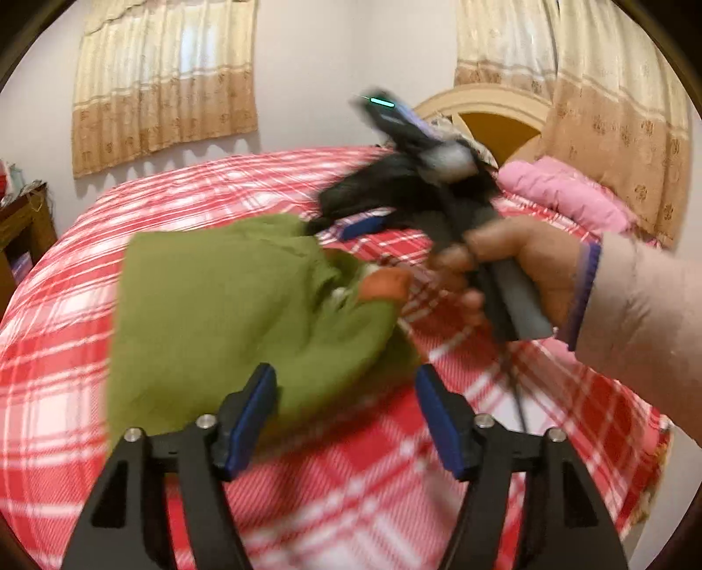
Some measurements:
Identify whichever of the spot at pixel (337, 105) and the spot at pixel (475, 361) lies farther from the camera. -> The spot at pixel (337, 105).
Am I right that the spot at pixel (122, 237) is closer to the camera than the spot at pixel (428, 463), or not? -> No.
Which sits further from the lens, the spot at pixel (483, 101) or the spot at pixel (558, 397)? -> The spot at pixel (483, 101).
